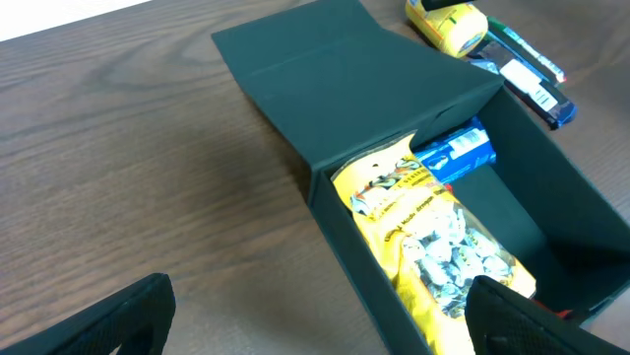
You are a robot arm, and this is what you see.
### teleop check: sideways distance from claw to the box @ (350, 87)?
right 3.3 cm

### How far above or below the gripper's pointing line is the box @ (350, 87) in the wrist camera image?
up 1.4 cm

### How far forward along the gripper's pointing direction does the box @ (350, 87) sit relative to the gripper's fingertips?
25.1 cm

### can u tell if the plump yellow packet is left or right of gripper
right

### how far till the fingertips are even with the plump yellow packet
11.5 cm

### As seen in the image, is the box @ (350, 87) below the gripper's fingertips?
no

